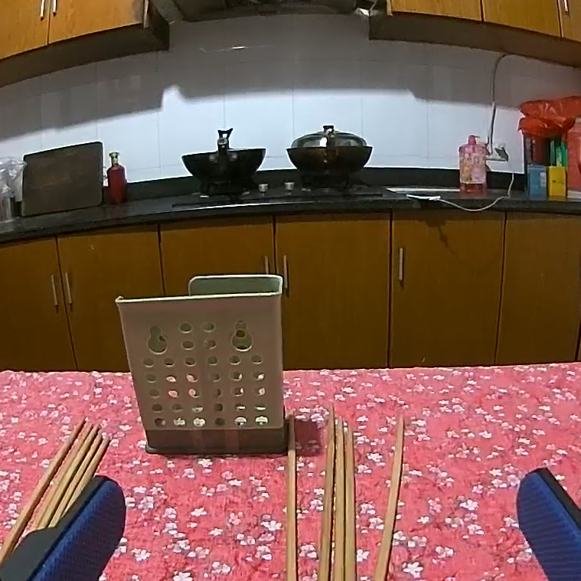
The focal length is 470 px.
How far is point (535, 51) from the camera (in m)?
1.709
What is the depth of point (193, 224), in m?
1.440
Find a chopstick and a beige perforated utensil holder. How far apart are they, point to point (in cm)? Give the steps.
Chopstick: at (397, 467), depth ≈ 37.1 cm
Beige perforated utensil holder: at (206, 360), depth ≈ 36.9 cm
Gap in the image plane ≈ 17.6 cm
Depth gap = 37.1 − 36.9 = 0.2 cm
Straight-line distance = √(gap in the image plane² + depth gap²) = √(17.6² + 0.2²) = 17.6 cm
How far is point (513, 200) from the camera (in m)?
1.502
